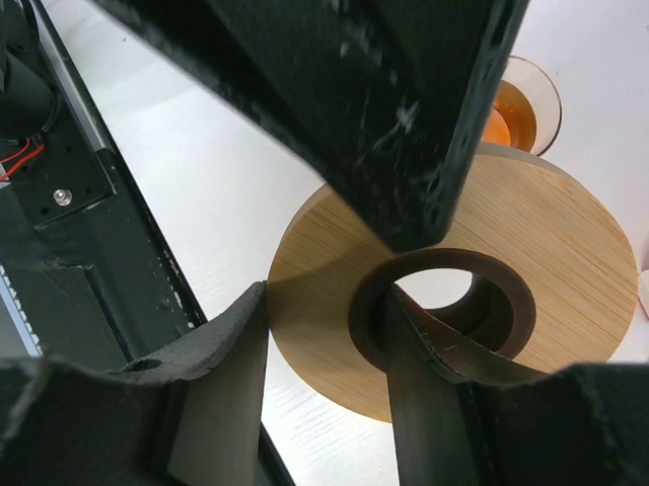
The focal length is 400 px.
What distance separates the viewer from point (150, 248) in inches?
13.72

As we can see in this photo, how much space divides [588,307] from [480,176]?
0.185 feet

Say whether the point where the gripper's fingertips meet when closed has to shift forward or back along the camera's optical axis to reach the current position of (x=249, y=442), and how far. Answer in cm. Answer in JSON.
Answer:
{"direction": "back", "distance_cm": 4.5}

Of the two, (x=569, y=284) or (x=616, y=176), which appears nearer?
(x=569, y=284)

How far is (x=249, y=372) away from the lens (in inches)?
4.14

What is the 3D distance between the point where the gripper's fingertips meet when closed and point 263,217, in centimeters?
22.0

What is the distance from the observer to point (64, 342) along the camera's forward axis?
334 mm

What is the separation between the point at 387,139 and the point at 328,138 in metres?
0.010

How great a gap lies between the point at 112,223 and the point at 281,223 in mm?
147

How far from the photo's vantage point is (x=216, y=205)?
358mm

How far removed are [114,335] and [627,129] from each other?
20.36 inches

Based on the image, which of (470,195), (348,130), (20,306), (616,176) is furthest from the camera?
(616,176)

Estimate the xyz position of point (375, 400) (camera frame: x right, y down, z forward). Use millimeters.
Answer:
(20, 62, 153)

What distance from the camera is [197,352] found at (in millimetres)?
82

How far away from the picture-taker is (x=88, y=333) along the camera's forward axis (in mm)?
336

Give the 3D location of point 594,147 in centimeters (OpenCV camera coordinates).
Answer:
(26.3, -9.1, 38.1)

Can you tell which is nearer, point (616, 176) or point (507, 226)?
point (507, 226)

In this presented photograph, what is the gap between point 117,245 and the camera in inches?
13.63

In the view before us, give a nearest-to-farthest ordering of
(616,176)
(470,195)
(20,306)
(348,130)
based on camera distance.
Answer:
1. (348,130)
2. (470,195)
3. (20,306)
4. (616,176)

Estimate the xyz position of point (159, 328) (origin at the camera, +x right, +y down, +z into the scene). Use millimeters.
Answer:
(-142, 76, 342)

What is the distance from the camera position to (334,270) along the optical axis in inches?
4.85

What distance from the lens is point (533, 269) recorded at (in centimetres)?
11.5

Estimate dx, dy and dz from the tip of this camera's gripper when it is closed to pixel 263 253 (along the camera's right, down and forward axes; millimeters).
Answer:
(-54, -6, 206)

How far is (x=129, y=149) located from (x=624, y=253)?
0.371 m

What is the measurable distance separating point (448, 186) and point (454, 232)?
0.159ft

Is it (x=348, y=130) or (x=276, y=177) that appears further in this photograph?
(x=276, y=177)

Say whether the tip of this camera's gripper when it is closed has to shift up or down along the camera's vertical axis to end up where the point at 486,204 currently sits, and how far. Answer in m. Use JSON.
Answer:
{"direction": "up", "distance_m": 0.027}
